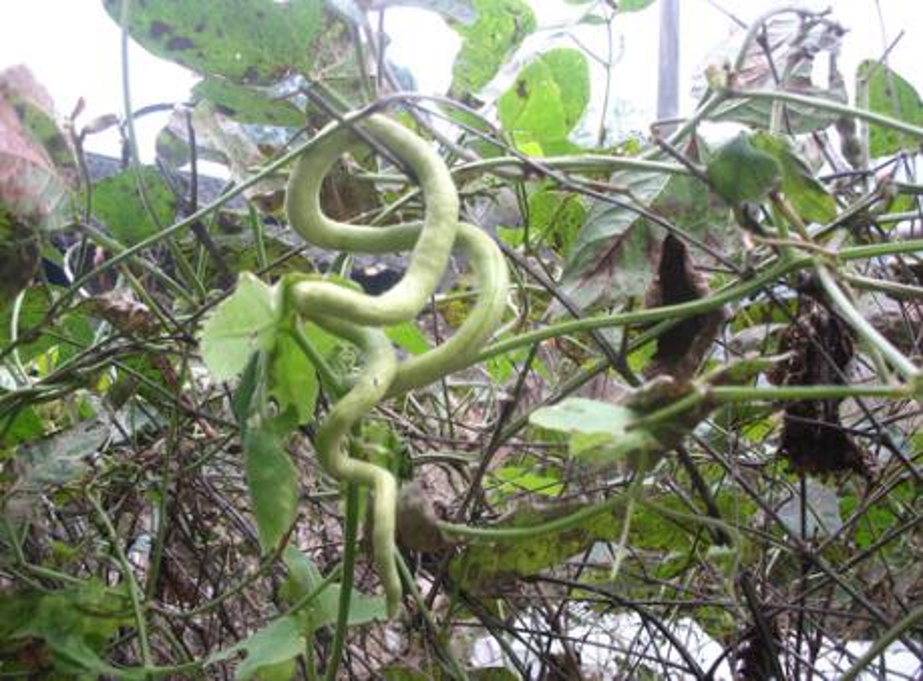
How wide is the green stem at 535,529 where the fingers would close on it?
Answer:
0.7 cm
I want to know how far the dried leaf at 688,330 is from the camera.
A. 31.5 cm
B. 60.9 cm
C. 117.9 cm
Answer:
C
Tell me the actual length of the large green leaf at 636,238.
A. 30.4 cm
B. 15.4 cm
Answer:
B
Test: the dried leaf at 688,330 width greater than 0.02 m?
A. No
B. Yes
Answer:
B
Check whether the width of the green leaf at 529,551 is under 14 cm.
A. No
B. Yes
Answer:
B
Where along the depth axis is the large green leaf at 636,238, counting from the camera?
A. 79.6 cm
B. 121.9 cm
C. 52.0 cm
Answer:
B
